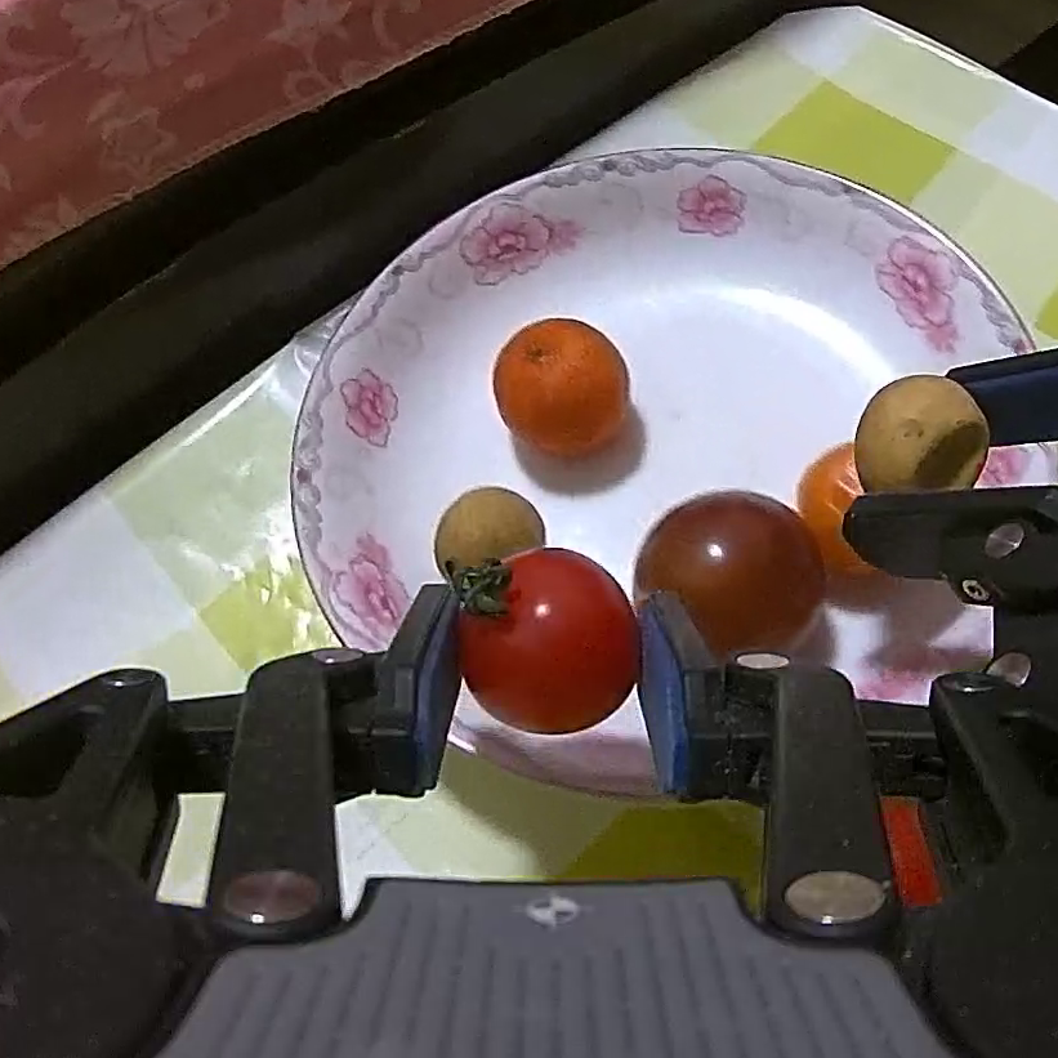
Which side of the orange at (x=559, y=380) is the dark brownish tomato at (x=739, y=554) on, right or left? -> Right.
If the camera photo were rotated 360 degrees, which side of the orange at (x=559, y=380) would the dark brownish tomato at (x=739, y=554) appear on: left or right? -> Right.
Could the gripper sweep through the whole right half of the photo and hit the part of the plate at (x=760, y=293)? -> Yes.
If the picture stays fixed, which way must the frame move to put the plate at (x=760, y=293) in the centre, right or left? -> Right.
